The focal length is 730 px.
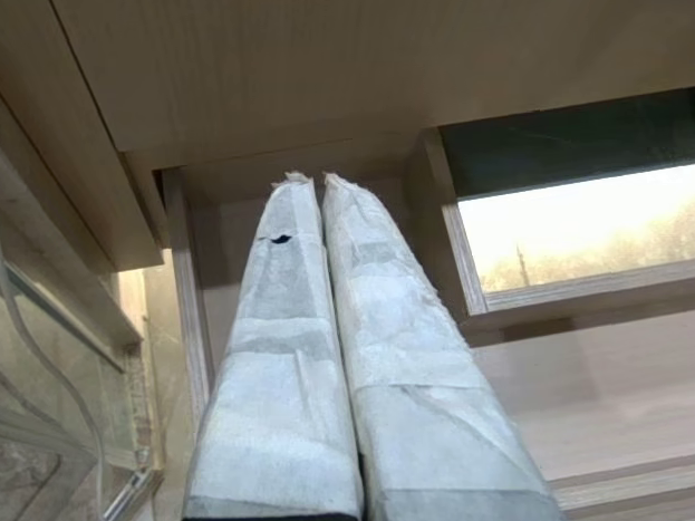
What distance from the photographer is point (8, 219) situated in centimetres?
52.4

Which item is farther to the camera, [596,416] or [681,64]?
[596,416]

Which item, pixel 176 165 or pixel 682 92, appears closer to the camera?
pixel 176 165

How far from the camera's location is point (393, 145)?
2.486 ft

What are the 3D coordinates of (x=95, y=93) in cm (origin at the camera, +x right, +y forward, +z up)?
(-18.1, 48.8, 12.0)

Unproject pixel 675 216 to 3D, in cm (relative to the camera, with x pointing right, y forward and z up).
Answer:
(37.5, 88.2, 5.2)

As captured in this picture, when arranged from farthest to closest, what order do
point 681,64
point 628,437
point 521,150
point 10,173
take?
1. point 521,150
2. point 628,437
3. point 681,64
4. point 10,173

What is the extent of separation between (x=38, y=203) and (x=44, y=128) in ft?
0.190

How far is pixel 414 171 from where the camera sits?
0.786 metres

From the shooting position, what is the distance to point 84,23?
1.363ft

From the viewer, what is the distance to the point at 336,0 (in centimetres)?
45.1

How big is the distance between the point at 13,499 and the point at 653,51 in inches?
35.39

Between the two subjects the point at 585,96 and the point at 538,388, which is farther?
the point at 538,388

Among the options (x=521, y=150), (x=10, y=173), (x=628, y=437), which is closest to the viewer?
(x=10, y=173)

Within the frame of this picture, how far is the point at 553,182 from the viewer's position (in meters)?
0.889

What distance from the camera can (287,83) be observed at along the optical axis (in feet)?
1.757

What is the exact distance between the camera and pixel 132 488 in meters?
0.915

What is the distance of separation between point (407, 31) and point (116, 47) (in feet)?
0.664

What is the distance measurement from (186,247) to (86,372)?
0.197m

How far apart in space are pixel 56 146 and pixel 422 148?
370 mm

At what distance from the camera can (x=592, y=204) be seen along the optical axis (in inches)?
34.76

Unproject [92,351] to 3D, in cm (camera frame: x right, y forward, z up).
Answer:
(-29.9, 80.2, -10.6)

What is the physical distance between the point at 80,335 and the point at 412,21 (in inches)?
19.24
